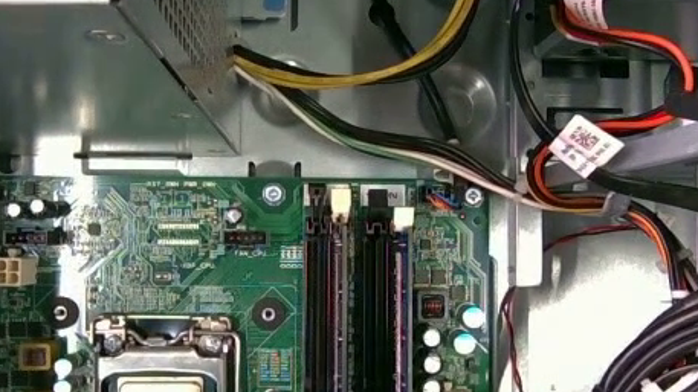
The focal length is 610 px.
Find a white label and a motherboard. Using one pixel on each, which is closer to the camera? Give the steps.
White label: at (584, 148), depth ≈ 15.0 cm
Motherboard: at (72, 362), depth ≈ 21.7 cm
Compare the depths: 15.0 < 21.7
Closer to the camera: white label
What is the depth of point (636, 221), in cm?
19.9
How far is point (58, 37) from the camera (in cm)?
9.4
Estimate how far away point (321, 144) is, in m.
0.23
